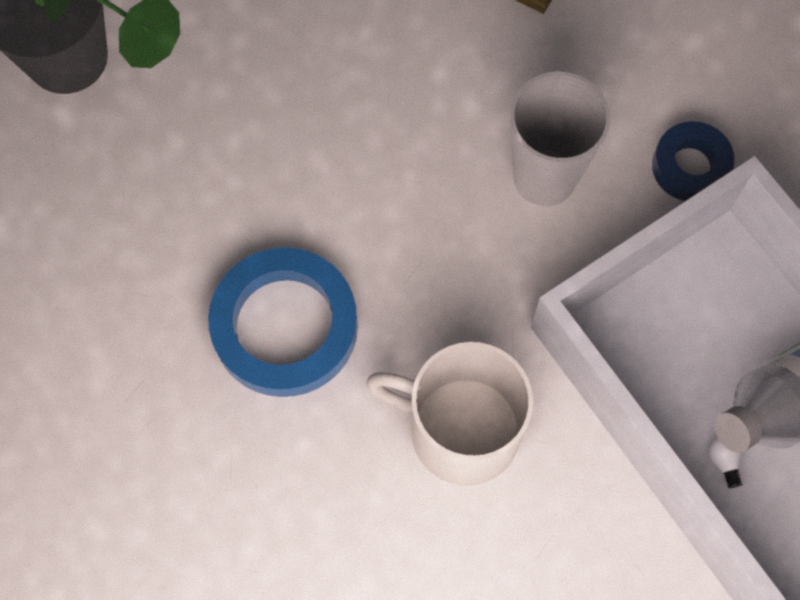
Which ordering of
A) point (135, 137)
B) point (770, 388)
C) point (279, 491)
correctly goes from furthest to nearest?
point (135, 137)
point (279, 491)
point (770, 388)

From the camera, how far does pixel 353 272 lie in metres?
1.016

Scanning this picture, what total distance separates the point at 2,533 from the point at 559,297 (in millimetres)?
449

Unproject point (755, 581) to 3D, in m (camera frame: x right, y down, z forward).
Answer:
(0.241, 0.191, 0.865)

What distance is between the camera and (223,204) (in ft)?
3.395

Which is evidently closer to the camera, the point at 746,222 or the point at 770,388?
the point at 770,388

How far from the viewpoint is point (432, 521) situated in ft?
3.129

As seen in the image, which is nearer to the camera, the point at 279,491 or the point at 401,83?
the point at 279,491

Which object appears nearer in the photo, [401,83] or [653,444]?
[653,444]

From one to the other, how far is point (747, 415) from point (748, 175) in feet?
0.628

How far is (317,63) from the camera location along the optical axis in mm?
1074

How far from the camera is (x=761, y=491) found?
956mm

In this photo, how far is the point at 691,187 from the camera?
40.02 inches

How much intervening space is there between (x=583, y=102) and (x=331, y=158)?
0.701 ft

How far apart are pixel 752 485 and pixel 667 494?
7.6 centimetres

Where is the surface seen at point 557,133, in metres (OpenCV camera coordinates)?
(0.126, -0.133, 1.019)

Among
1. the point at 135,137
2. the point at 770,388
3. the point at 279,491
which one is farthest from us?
the point at 135,137

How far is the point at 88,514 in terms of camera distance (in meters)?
0.957

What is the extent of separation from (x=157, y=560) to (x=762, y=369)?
0.461 meters

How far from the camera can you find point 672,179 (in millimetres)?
1019

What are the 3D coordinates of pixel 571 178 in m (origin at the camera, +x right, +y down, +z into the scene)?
(0.130, -0.092, 0.970)

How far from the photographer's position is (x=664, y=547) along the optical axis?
947 mm

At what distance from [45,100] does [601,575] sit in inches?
23.24
